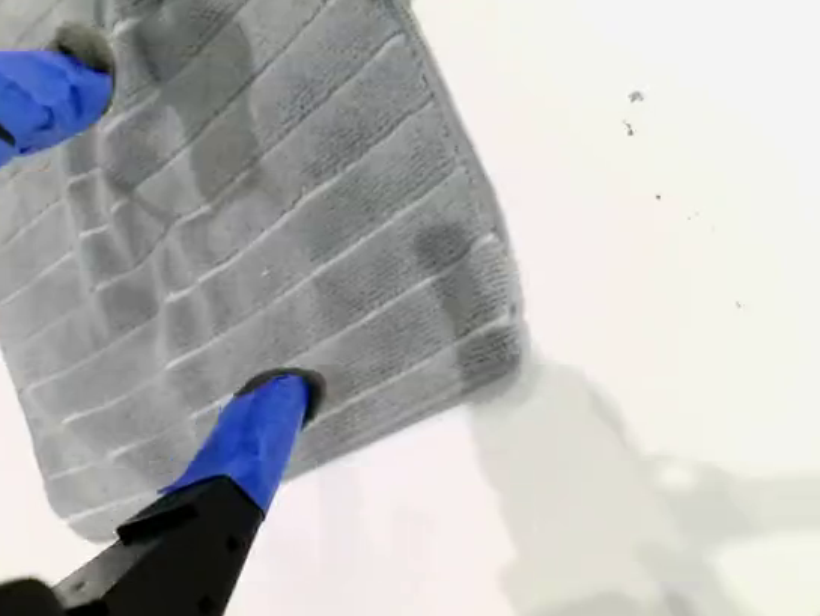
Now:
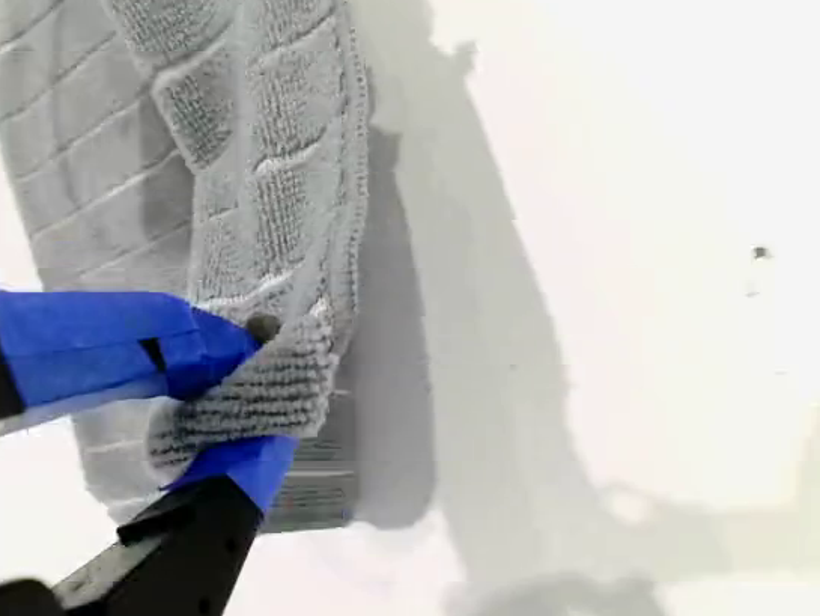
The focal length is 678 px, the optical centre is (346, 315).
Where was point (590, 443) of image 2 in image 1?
[568, 317]
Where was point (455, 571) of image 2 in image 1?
[464, 464]
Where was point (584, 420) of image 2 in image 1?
[560, 297]
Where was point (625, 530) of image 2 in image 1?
[608, 392]
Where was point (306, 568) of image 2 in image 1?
[332, 491]
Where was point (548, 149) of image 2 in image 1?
[500, 58]
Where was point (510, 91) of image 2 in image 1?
[463, 13]
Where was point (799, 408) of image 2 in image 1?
[742, 245]
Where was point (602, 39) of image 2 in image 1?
out of view
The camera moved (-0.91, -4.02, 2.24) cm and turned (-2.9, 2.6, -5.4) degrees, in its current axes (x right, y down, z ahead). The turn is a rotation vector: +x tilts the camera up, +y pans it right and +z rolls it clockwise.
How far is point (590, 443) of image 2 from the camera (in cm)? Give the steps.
Match in image 1: (568, 317)
Lens distortion: small
Without the rotation = (568, 317) rotated by (2.9, -2.6, 5.4) degrees = (535, 302)
Disparity in y = 302 - 443 = -141 px
Pixels from centre = 302 - 315 = -13 px
Depth = (focal length * move down - pixels from centre * move ahead) / disparity = (678 * (-4.02) - (-13) * 2.24) / (-141) = (-2725.56 - (-29.12)) / (-141) = -2696.44 / (-141) = 19.1 cm
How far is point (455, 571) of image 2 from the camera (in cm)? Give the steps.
Match in image 1: (464, 464)
Lens distortion: small
Without the rotation = (464, 464) rotated by (2.9, -2.6, 5.4) degrees = (419, 436)
Disparity in y = 436 - 571 = -135 px
Pixels from centre = 436 - 315 = 121 px
Depth = (focal length * move down - pixels from centre * move ahead) / disparity = (678 * (-4.02) - 121 * 2.24) / (-135) = (-2725.56 - 271.04) / (-135) = -2996.6 / (-135) = 22.2 cm
